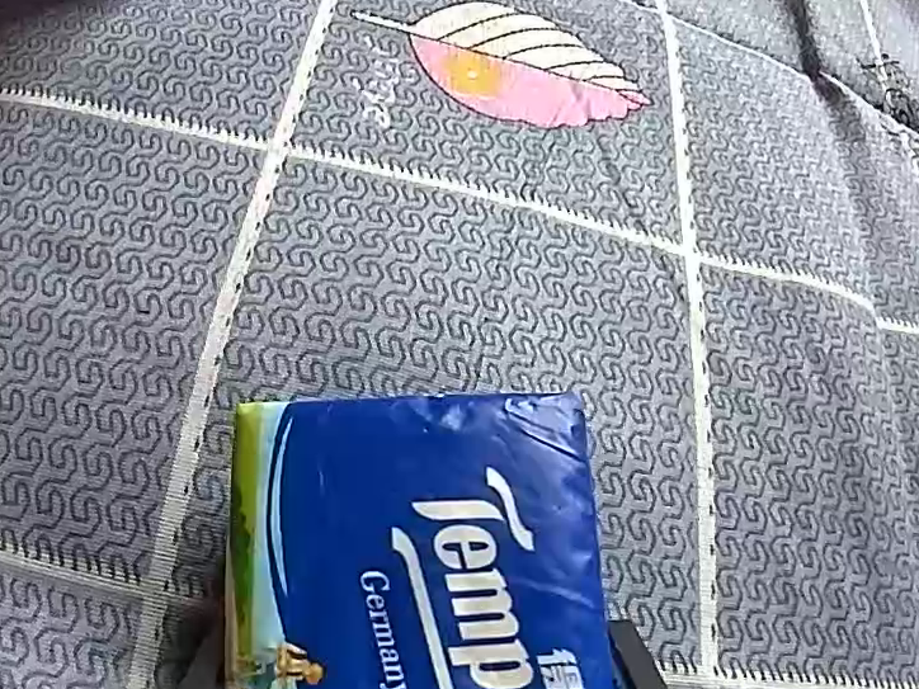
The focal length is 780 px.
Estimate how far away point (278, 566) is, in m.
0.103
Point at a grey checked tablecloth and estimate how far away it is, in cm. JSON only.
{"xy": [566, 202], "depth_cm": 18.4}
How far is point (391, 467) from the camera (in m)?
0.108
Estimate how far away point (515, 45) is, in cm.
20.5
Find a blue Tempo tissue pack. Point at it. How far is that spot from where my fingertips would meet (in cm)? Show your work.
Where the fingertips would meet: pixel (428, 642), depth ≈ 12.9 cm
Blue Tempo tissue pack: pixel (425, 645), depth ≈ 9.8 cm
Forward = object depth − fingertip depth = 9.8 − 12.9 = -3.1 cm
Right of the fingertips ≈ -0.1 cm
Down from the fingertips ≈ -0.8 cm
Distance = √(forward² + right² + down²) = √((-3.1)² + (-0.1)² + (-0.8)²) = 3.2 cm
